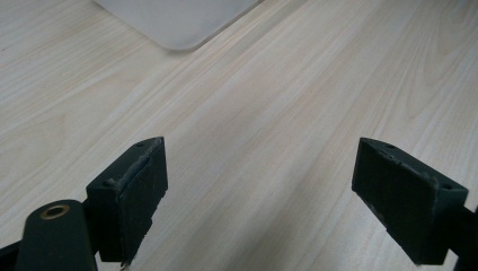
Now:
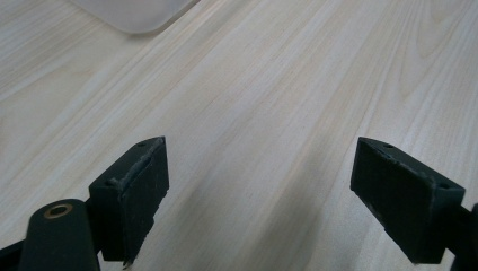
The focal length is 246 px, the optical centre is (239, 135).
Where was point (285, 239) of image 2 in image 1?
[300, 234]
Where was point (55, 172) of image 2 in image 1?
[106, 162]
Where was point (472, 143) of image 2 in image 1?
[472, 163]
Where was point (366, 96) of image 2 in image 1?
[377, 116]
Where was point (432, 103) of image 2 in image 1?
[436, 125]
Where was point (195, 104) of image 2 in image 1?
[226, 113]
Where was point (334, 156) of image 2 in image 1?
[346, 165]
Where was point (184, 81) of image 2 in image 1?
[216, 93]
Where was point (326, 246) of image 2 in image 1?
[336, 242]
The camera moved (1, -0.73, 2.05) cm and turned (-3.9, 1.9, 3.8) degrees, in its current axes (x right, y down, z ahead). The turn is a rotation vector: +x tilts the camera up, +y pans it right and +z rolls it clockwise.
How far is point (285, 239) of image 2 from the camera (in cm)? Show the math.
Same point in image 1: (300, 234)
Lens distortion: small
With the camera's turn undone = (300, 234) rotated by (3.9, -1.9, -3.8) degrees = (296, 211)
Disparity in y = 211 - 239 = -28 px
Pixels from centre = 211 - 135 = 76 px
Depth = (focal length * move down - pixels from centre * move ahead) / disparity = (246 * (-0.73) - 76 * 2.05) / (-28) = (-179.58 - 155.8) / (-28) = -335.38 / (-28) = 12.0 cm
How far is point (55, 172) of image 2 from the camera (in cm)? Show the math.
Same point in image 1: (106, 162)
Lens distortion: small
With the camera's turn undone = (106, 162) rotated by (3.9, -1.9, -3.8) degrees = (98, 155)
Disparity in x = 98 - 55 = 43 px
Pixels from centre = 98 - 239 = -141 px
Depth = (focal length * move right - pixels from centre * move ahead) / disparity = (246 * 1 - (-141) * 2.05) / 43 = (246 - (-289.05)) / 43 = 535.05 / 43 = 12.4 cm
